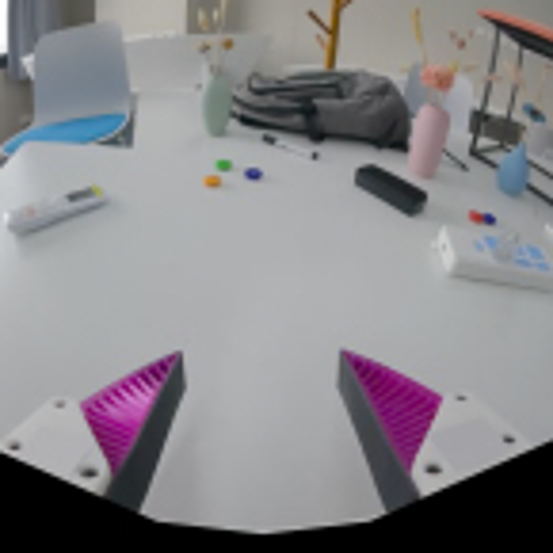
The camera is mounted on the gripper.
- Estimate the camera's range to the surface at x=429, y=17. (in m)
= 1.88
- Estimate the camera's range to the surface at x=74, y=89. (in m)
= 0.93
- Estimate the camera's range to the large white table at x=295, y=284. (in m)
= 0.37
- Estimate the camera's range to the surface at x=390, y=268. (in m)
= 0.40
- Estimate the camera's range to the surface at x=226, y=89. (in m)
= 0.66
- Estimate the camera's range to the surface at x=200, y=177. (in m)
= 0.55
